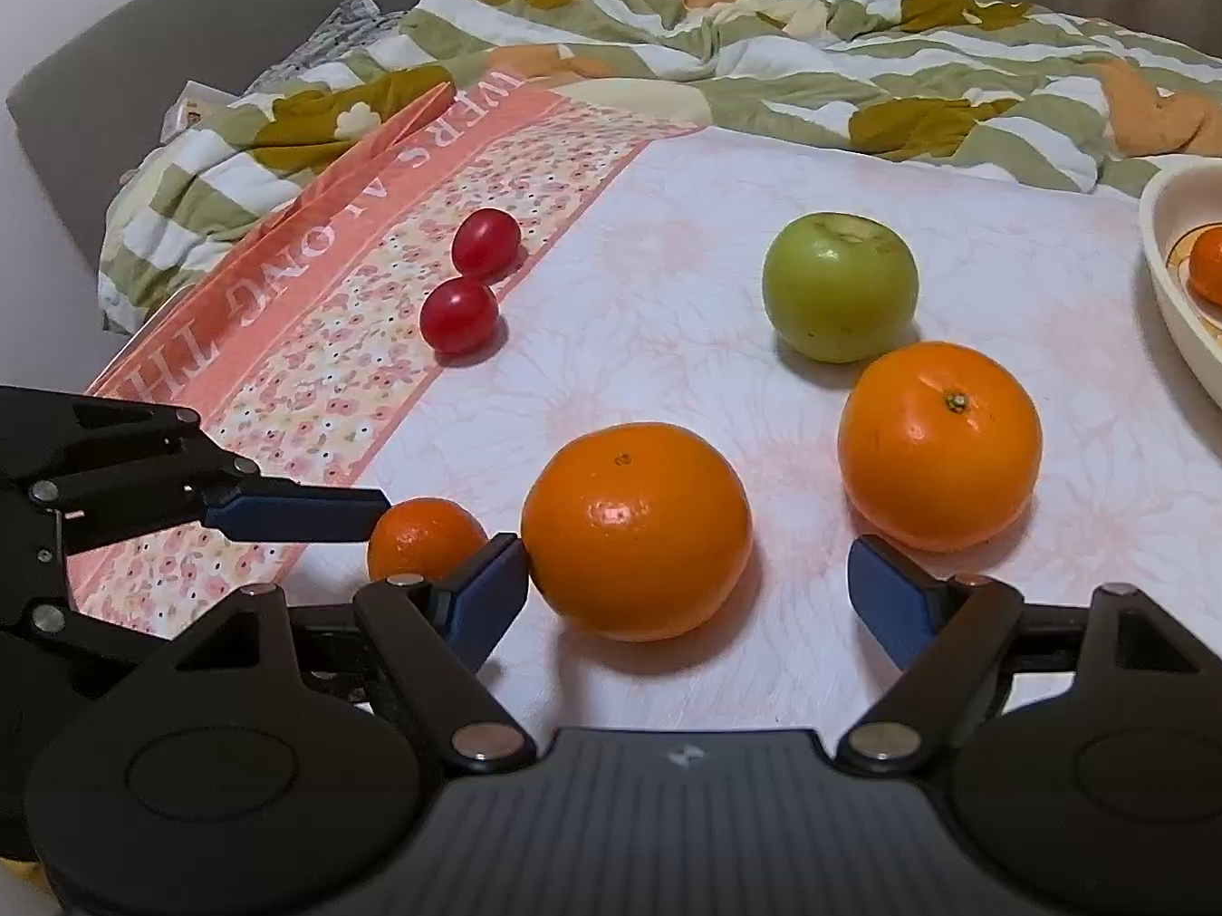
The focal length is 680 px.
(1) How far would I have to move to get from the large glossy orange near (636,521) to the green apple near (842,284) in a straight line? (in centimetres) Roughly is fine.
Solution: ~10 cm
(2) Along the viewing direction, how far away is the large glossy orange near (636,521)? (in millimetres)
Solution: ~150 mm
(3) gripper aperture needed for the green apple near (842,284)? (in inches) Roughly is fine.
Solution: ~2 in
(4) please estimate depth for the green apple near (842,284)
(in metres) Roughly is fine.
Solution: ~0.20 m
